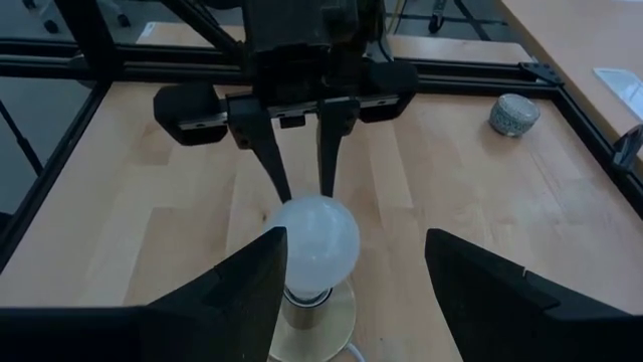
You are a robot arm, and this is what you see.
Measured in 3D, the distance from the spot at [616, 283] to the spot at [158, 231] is 51.0 cm.
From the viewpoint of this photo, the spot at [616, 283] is 36.1 cm away.
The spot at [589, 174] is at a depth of 46.4 cm.
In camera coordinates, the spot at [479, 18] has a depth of 241.4 cm.
